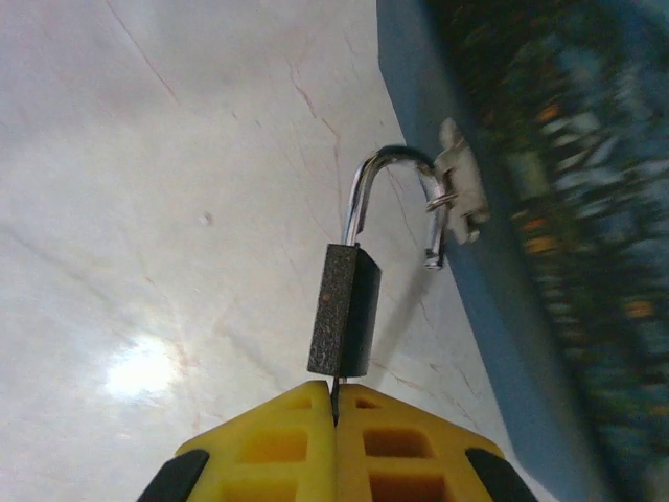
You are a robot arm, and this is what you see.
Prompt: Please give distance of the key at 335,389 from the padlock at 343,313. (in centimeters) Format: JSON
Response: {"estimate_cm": 1.6}

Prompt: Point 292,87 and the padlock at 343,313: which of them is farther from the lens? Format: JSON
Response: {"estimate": "point 292,87"}

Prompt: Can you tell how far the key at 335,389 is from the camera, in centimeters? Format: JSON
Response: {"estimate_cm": 8.5}

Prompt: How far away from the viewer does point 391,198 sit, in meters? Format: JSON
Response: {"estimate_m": 0.151}

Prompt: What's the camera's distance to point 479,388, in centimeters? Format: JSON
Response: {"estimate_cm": 13.4}

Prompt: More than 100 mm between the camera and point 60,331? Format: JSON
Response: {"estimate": true}

